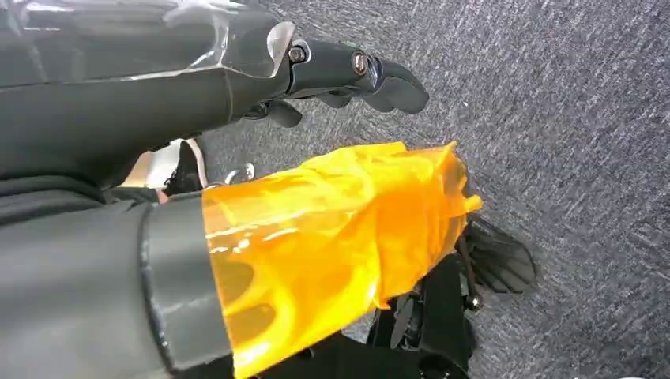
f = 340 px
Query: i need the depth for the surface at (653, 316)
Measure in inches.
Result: Looks like 11 in.
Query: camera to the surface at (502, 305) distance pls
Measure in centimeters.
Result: 34 cm.
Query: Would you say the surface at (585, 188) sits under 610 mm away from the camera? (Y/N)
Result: Y.
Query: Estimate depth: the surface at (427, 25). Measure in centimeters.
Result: It's roughly 35 cm from the lens.
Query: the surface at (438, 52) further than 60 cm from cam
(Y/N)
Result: N.
